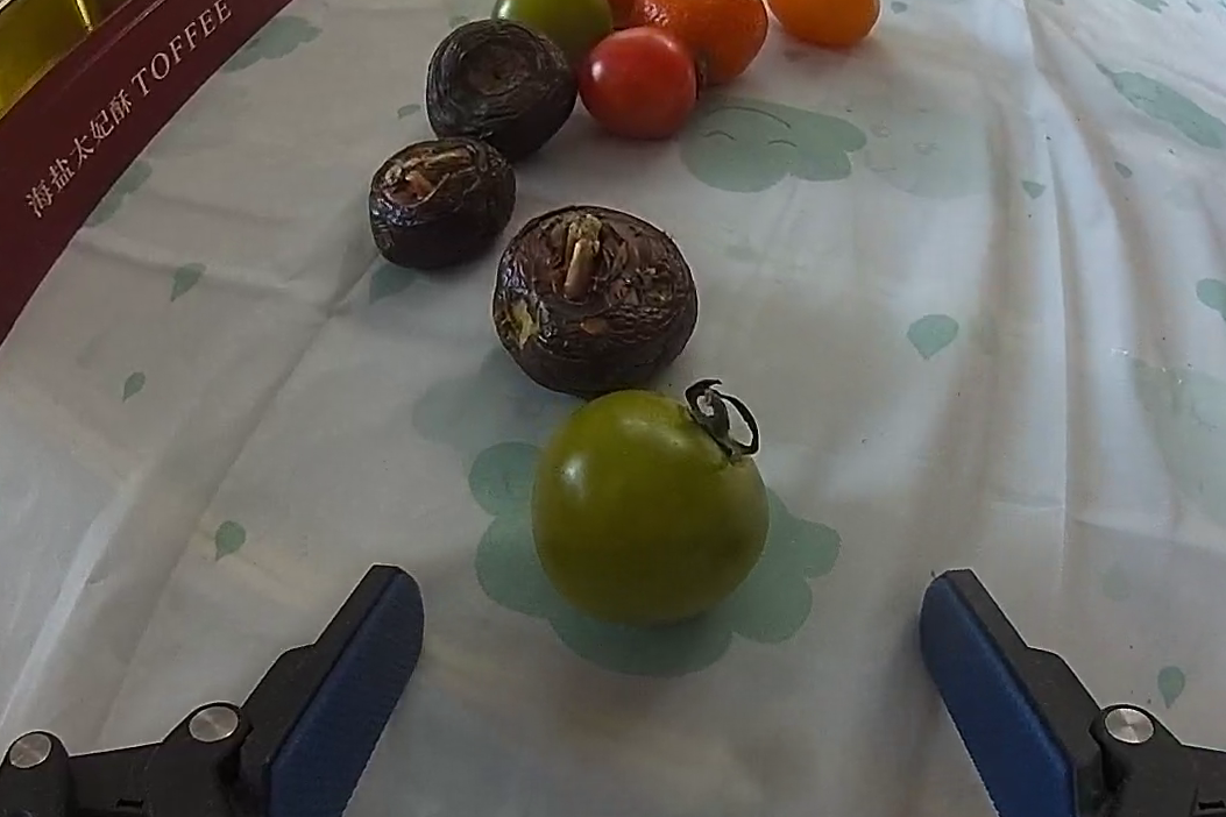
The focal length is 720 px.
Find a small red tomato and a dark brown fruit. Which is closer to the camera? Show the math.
Small red tomato: pixel (638, 84), depth ≈ 17.4 cm
Dark brown fruit: pixel (594, 303), depth ≈ 13.0 cm
Compare the depths: 13.0 < 17.4
Answer: dark brown fruit
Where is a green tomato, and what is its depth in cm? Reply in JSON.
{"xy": [650, 512], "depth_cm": 9.6}
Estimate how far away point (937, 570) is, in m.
0.124
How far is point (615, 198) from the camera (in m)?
0.178
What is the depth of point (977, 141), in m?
0.198
